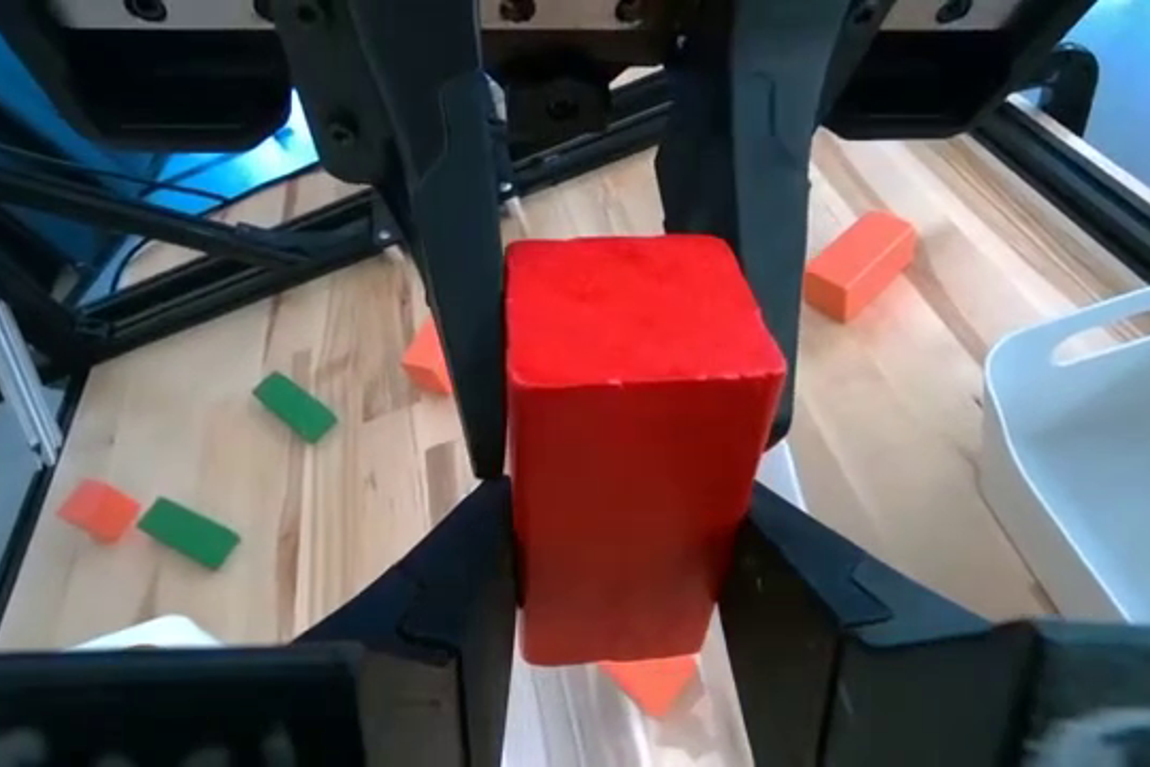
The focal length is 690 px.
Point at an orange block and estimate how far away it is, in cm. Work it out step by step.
Pixel: (859, 265)
Endpoints: (817, 306), (902, 220)
Apparent size = √((902 - 817)² + (306 - 220)²) = 121 px
Actual size ≈ 6.9 cm
Depth = focal length · actual size / apparent size = 690 · 6.9 / 121 = 39.3 cm
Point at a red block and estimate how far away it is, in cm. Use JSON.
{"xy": [646, 365], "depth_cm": 7.5}
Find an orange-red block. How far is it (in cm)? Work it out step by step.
Pixel: (424, 365)
Endpoints: (415, 332), (431, 390)
Apparent size = √((431 - 415)² + (390 - 332)²) = 60 px
Actual size ≈ 4.0 cm
Depth = focal length · actual size / apparent size = 690 · 4.0 / 60 = 46.0 cm
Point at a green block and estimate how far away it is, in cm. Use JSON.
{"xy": [177, 525], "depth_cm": 45.0}
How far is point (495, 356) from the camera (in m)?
0.103
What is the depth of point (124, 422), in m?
0.552
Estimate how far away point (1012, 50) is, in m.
0.110
